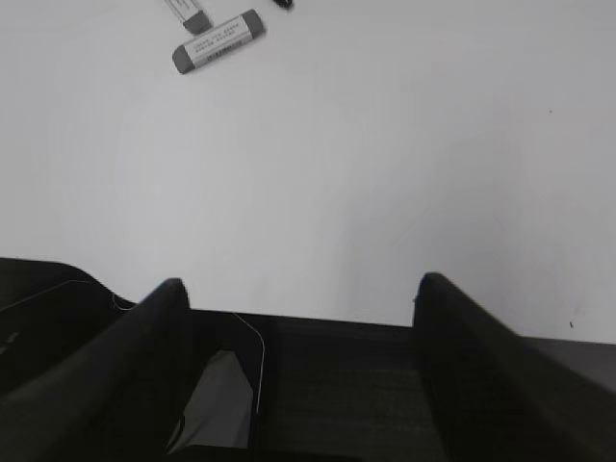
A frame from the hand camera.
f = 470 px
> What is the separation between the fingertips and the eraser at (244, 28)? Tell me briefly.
Measured from the fingertips, the eraser at (244, 28) is 24.9 centimeters away.
